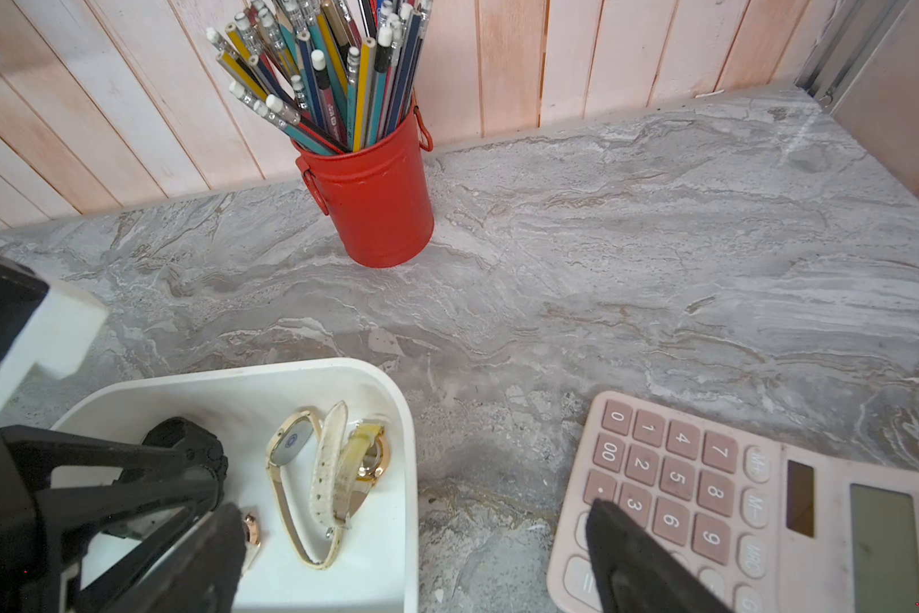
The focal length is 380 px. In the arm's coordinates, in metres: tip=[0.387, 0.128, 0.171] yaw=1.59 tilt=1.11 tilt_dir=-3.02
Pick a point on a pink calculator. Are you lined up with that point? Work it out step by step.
Pink calculator: pixel (753, 503)
Spot straight below the gripper: (478, 572)
Offset right in the picture ≈ 0.145 m
Offset up in the picture ≈ 0.025 m
Picture right, in the arm's axes = (cos(yaw), sin(yaw)) = (cos(1.59), sin(1.59)) = (-0.019, 1.000)
Picture up, in the arm's axes = (-sin(yaw), cos(yaw)) = (-1.000, -0.019)
Move = offset right × picture right + offset up × picture up = 0.145 × (-0.019, 1.000) + 0.025 × (-1.000, -0.019) = (-0.028, 0.145) m
New position = tip + move = (0.387, 0.128) + (-0.028, 0.145) = (0.359, 0.273) m
Length of the move = √((-0.028)² + 0.145²) = 0.148 m
Lined up (within 0.02 m)? 0.148 ≥ 0.02, so no
